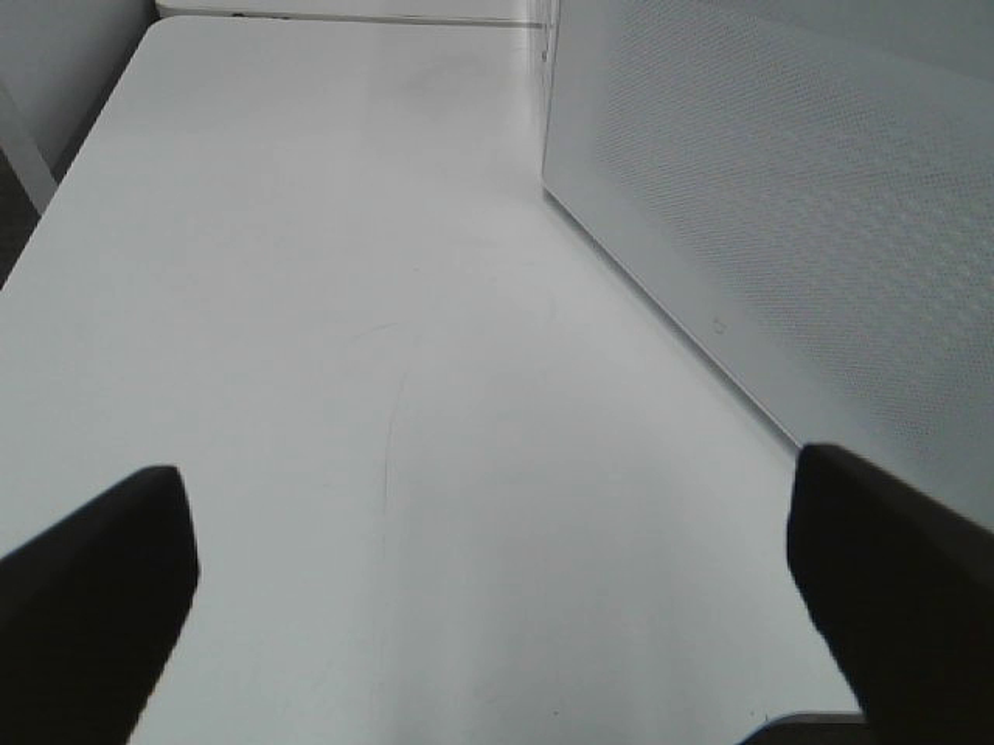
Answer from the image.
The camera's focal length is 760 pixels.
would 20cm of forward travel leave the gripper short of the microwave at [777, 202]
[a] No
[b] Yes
b
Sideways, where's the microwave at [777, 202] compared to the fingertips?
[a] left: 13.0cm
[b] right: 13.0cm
b
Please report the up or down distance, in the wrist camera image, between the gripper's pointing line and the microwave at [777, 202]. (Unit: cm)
up: 0.7cm
